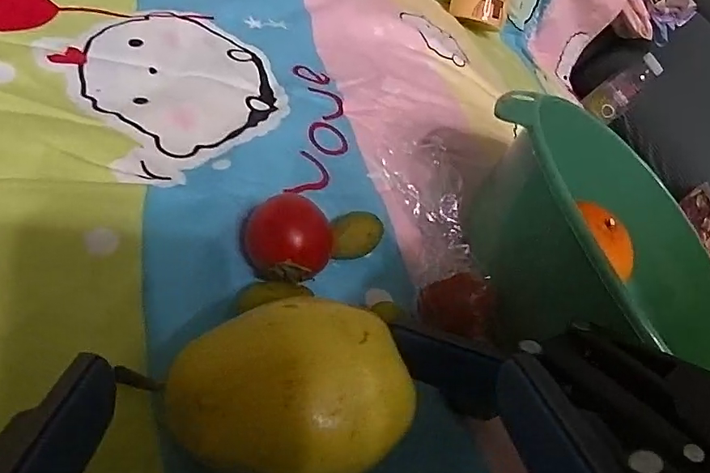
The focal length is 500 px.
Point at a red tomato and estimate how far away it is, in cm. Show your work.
Pixel: (286, 231)
Edges: (265, 201), (310, 277)
Size in the image = sqrt((310 - 265)^2 + (277 - 201)^2) = 88 px
Real size: about 3.1 cm
Distance = focal length * real size / size in the image = 500 * 3.1 / 88 = 17.6 cm
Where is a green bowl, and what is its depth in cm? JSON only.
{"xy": [551, 279], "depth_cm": 17.8}
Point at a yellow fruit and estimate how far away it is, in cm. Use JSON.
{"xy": [299, 392], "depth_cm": 10.6}
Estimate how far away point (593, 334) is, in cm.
14.2
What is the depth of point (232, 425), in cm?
10.6
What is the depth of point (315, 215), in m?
0.18
